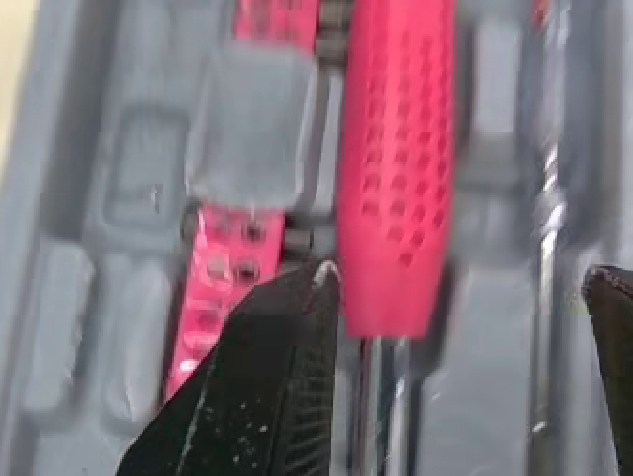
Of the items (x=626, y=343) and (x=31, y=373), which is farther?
(x=31, y=373)

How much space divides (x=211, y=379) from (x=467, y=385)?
0.078m

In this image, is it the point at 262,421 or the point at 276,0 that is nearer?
the point at 262,421

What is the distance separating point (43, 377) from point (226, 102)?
59 millimetres

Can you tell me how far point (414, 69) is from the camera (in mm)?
143

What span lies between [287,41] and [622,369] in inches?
3.67

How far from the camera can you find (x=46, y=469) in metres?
0.141

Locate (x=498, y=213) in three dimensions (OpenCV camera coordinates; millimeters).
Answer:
(37, -5, 149)

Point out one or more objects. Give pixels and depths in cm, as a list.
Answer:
- hammer handle (398,203): 13.9 cm

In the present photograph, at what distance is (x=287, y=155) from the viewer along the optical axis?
0.142 metres

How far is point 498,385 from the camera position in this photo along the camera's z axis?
139mm

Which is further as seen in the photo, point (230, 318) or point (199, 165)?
point (199, 165)

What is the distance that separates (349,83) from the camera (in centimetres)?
14.8

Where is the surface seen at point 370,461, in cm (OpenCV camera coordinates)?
(1.0, 4.1, 13.7)

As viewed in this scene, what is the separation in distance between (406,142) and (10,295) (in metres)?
0.075

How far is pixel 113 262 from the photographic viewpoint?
14.5 cm

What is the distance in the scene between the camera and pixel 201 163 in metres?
0.143

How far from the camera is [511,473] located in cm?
13.6
